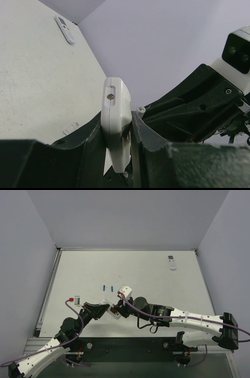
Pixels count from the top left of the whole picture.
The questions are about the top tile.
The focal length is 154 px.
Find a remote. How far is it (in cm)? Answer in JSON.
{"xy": [65, 30], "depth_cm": 66.6}
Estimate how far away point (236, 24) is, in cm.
70.0
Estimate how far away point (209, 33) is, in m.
0.733
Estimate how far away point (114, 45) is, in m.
0.879
